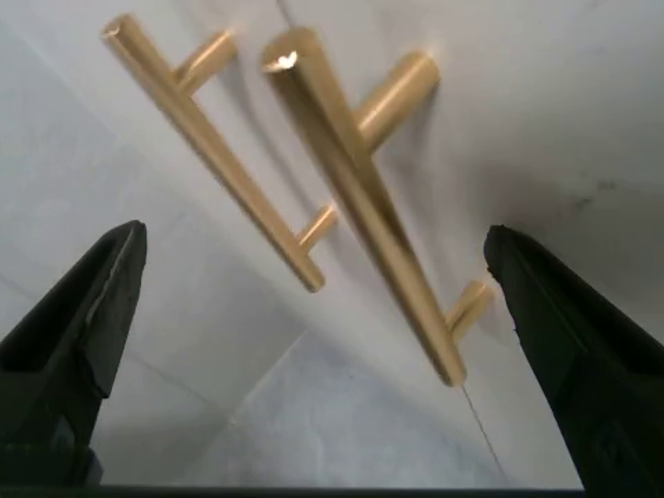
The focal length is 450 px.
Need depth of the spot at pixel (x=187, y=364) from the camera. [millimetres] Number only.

719

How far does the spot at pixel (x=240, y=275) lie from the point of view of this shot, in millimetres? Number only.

710

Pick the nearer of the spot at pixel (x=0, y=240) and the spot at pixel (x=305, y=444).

spot at pixel (x=0, y=240)

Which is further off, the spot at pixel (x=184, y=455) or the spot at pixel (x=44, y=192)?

spot at pixel (x=184, y=455)

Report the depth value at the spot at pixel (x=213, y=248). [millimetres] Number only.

653

